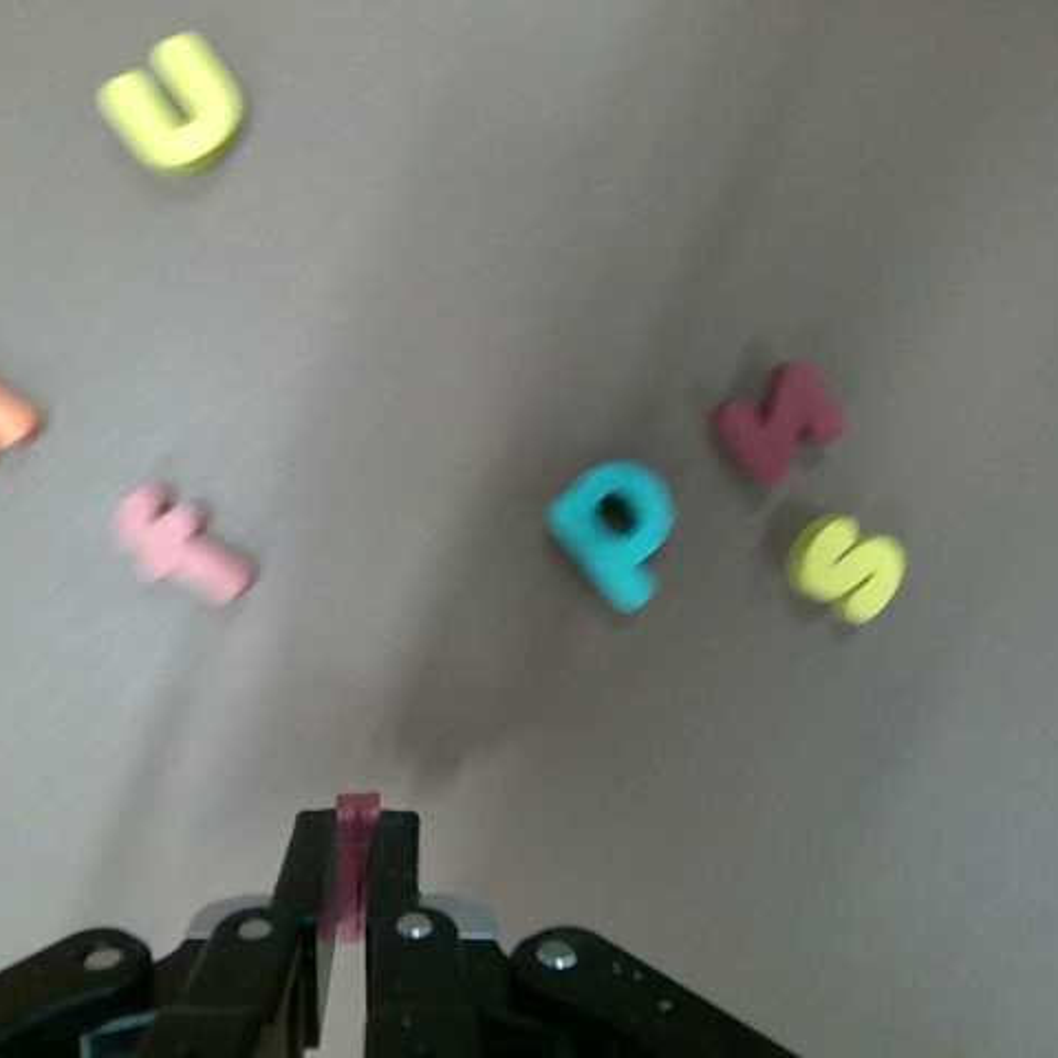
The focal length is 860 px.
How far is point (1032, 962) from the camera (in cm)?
21.8
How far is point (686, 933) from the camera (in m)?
0.21
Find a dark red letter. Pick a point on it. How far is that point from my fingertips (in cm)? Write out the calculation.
Where the fingertips would meet: at (354, 861), depth: about 16.4 cm
Dark red letter: at (776, 422), depth: about 19.9 cm
Forward = object depth - fingertip depth = 19.9 - 16.4 = 3.5 cm
Right of the fingertips: about 9.7 cm
Down from the fingertips: about -9.0 cm
Total distance = sqrt(forward^2 + right^2 + down^2) = sqrt(3.5^2 + 9.7^2 + (-9.0)^2) = 13.7 cm
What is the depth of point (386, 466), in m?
0.20
